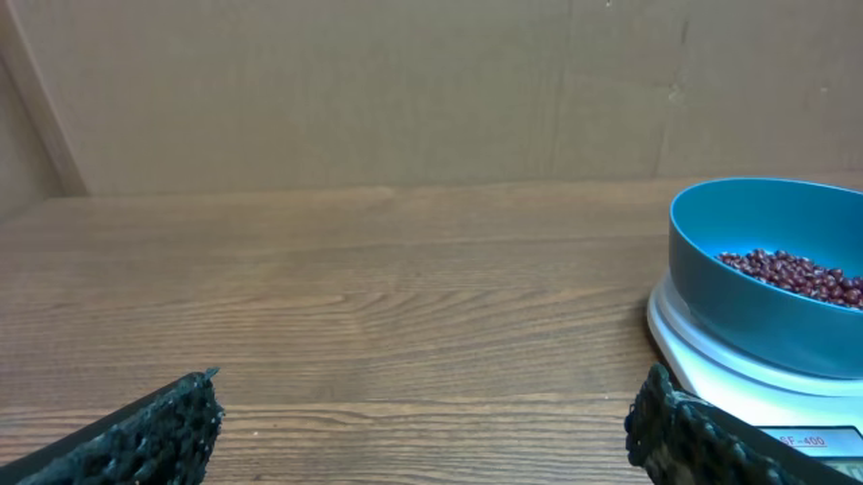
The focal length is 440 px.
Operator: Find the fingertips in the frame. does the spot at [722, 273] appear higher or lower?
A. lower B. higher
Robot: B
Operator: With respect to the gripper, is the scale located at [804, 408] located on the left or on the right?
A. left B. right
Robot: B
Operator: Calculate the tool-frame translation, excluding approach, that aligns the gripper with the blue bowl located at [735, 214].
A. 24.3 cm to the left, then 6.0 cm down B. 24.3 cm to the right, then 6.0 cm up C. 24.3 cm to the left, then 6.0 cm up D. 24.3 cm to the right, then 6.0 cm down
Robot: D
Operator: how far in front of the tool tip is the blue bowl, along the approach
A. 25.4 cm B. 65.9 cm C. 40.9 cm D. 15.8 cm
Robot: A
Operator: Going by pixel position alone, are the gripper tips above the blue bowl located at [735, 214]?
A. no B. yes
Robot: A
